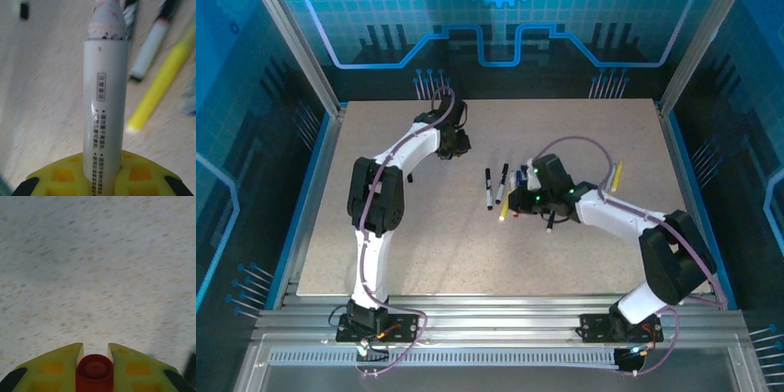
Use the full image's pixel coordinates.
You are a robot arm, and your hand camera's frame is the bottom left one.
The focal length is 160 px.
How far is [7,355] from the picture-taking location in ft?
0.47

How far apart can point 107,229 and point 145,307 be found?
91 millimetres

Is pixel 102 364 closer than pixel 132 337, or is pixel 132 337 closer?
pixel 102 364

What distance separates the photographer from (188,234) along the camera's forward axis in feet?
0.60

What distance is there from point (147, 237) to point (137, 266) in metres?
0.03

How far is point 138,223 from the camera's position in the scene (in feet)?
0.55

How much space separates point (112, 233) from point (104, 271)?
0.04 metres

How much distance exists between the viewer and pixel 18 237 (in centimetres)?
14.0

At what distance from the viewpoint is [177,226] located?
179 millimetres

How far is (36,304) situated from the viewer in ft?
0.48

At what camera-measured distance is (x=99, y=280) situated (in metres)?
0.16

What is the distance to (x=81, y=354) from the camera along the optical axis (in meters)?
0.08

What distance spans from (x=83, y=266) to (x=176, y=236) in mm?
111

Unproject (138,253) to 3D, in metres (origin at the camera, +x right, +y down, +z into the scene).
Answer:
(0.042, -0.043, 0.169)

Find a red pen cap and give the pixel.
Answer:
(94, 373)

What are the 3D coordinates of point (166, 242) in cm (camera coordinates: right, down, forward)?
(7.5, -5.6, 17.6)

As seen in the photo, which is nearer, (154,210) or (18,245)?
(18,245)

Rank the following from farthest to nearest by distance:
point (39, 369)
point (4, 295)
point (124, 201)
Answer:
point (124, 201)
point (4, 295)
point (39, 369)
